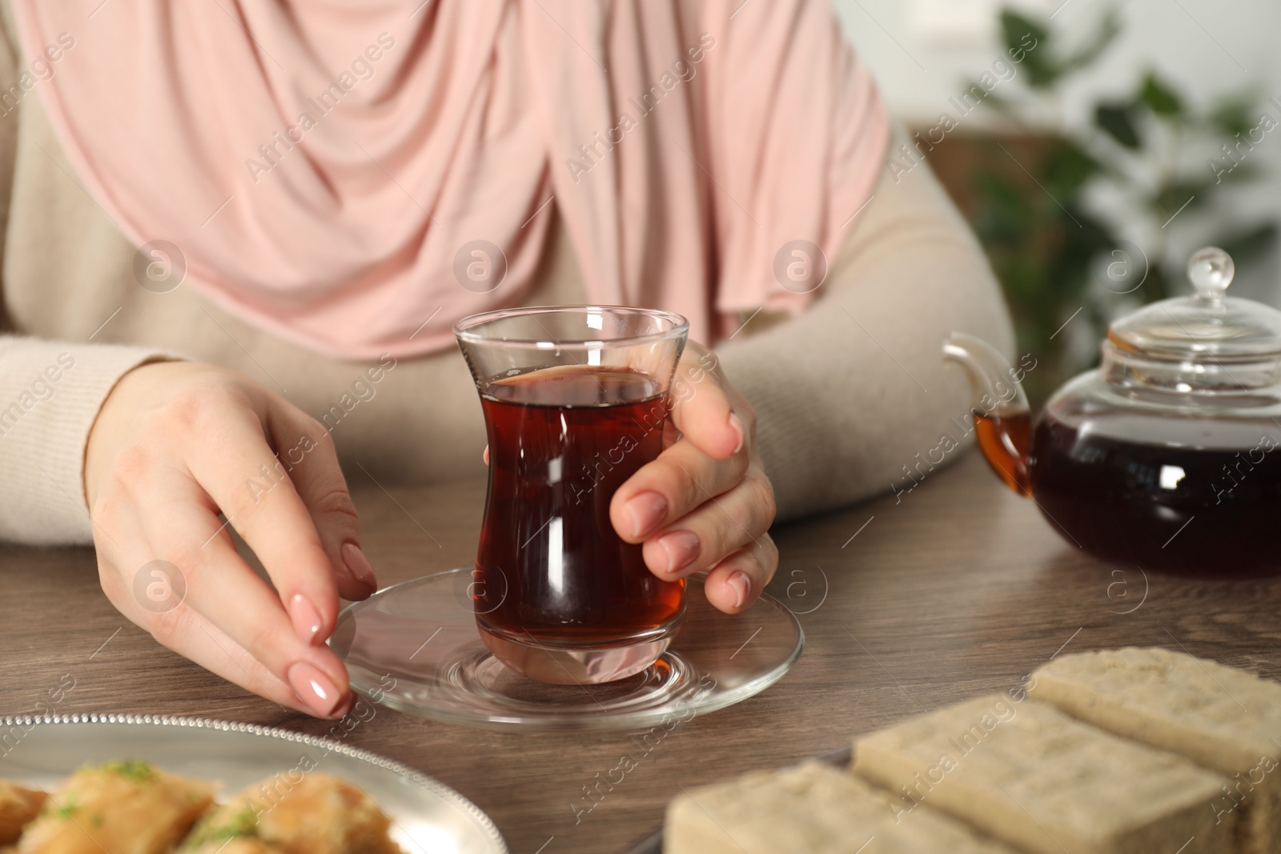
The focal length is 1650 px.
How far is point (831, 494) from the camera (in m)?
0.571
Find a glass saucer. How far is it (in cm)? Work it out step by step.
Pixel: (483, 691)
Edges: (330, 644), (787, 667)
Size in the image = sqrt((787 - 330)^2 + (667 - 644)^2) = 458 px
Physical size: about 11.2 cm
Distance = focal length * physical size / size in the image = 1650 * 11.2 / 458 = 40.3 cm
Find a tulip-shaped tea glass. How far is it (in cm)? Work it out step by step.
Pixel: (567, 486)
Edges: (569, 306), (569, 683)
Size in the image = 683 - 306 = 377 px
Physical size: about 9.1 cm
Distance = focal length * physical size / size in the image = 1650 * 9.1 / 377 = 39.8 cm
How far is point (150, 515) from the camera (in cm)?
40.7
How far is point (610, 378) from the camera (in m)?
0.397
